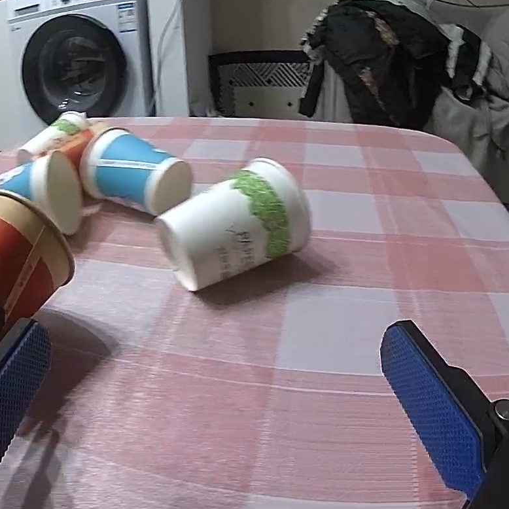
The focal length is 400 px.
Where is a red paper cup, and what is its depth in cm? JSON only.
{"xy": [10, 256], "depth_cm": 17.4}
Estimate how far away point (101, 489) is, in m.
0.14
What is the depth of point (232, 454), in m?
0.15
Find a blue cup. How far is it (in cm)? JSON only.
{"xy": [123, 170], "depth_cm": 33.5}
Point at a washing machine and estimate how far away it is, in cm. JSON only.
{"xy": [108, 69], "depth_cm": 141.2}
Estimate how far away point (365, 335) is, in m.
0.21
